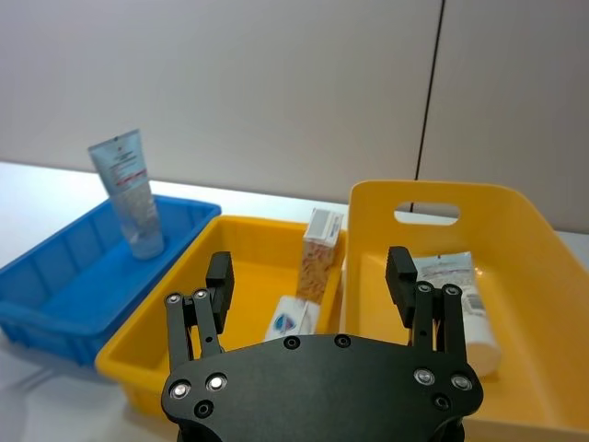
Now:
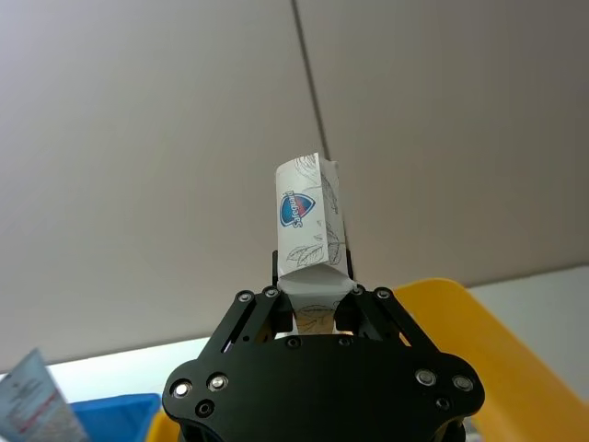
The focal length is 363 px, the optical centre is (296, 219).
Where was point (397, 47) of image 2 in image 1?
out of view
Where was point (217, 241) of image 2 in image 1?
[301, 100]
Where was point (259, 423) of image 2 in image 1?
on the gripper
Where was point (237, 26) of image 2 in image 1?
out of view
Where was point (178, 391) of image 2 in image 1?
on the gripper
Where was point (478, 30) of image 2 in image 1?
out of view
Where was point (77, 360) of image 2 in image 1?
[152, 180]
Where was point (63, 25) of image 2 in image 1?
out of view
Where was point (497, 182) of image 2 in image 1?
out of view
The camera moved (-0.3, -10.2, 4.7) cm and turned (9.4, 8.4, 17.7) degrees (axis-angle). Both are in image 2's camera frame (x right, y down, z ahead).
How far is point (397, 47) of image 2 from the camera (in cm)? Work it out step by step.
Match in image 1: out of view, so can't triangulate
Estimated depth ≈ 38.8 cm
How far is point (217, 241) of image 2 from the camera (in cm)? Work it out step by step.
Match in image 1: (301, 100)
Lens distortion: small
With the camera's turn undone = (301, 100) rotated by (-9.4, -8.4, -17.7) degrees = (222, 173)
Shift in y = 173 - 241 = -68 px
Pixels from centre = 173 - 219 = -46 px
Depth = (focal length · move down - pixels from centre · move ahead) / shift = (363 · (-10.2) - (-46) · 4.7) / (-68) = (-3702.6 - (-216.2)) / (-68) = -3486.4 / (-68) = 51.3 cm
